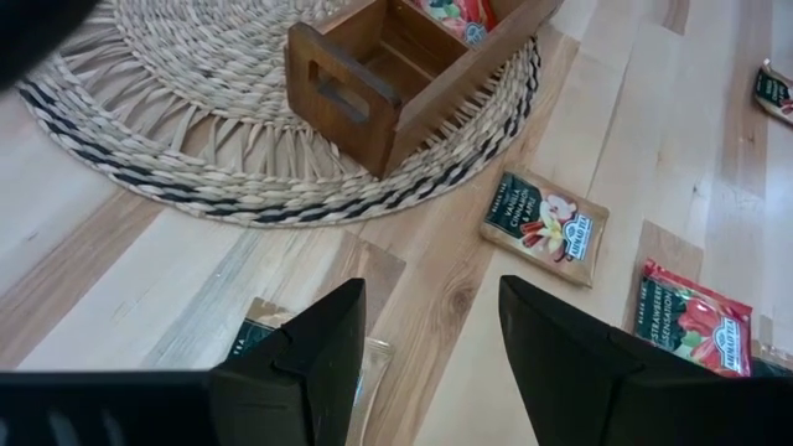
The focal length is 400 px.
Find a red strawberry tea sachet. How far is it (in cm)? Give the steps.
Location: (692, 322)
Edge pixels: (638, 296), (750, 349)
Size in the image = sqrt((750 - 638)^2 + (349 - 296)^2) = 124 px
True size ≈ 7.5 cm
Distance = focal length * true size / size in the image = 400 * 7.5 / 124 = 24.2 cm
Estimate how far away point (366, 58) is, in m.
0.268
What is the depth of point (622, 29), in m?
0.362
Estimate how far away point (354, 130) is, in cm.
22.3
